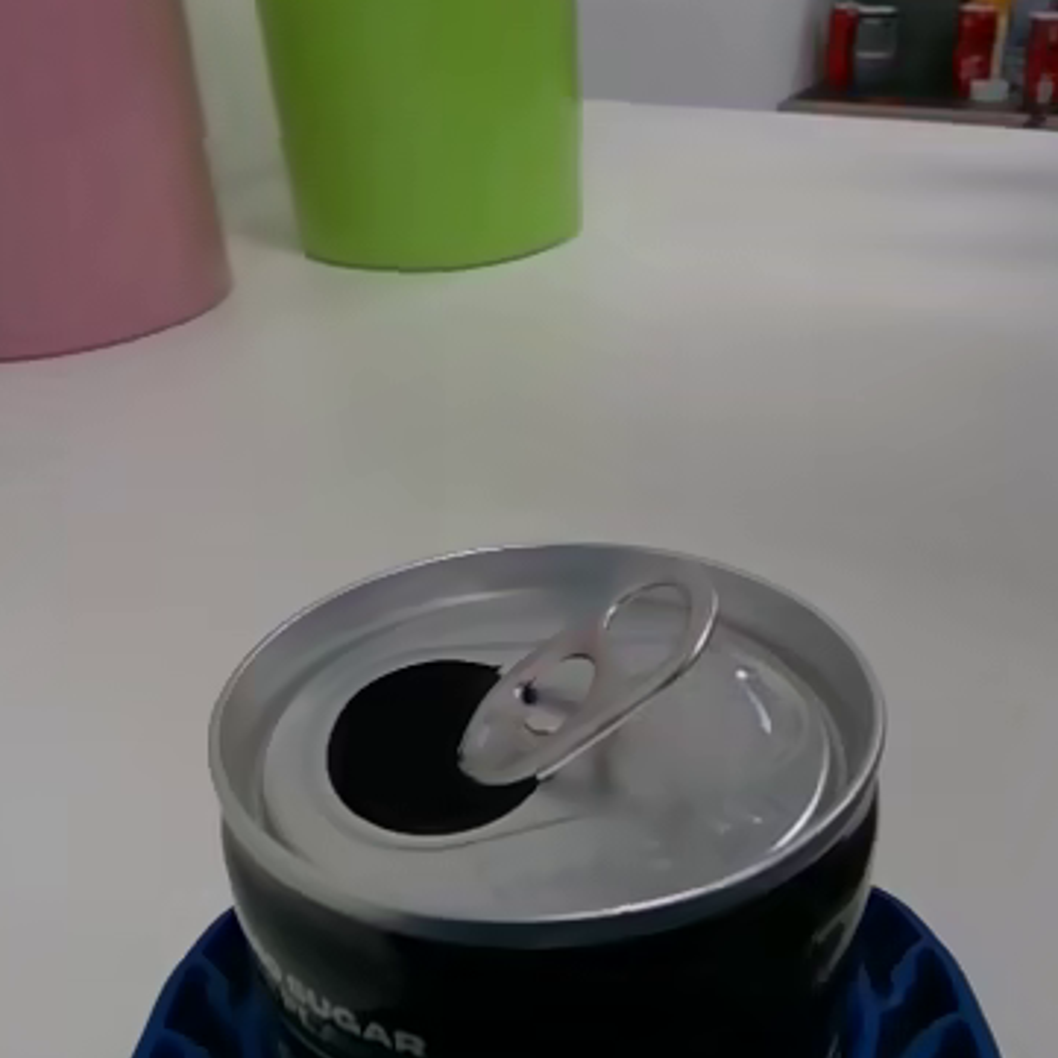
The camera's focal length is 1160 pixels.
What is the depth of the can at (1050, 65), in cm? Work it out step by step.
Physical size ≈ 11.2 cm
Edge pixels: (1047, 108), (1054, 14)
Apparent size = √((1054 − 1047)² + (108 − 14)²) = 94 px
Depth = focal length × physical size / apparent size = 1160 × 11.2 / 94 = 138.2 cm
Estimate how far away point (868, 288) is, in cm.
50.7
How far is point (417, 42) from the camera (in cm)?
50.3
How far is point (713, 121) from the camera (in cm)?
83.3
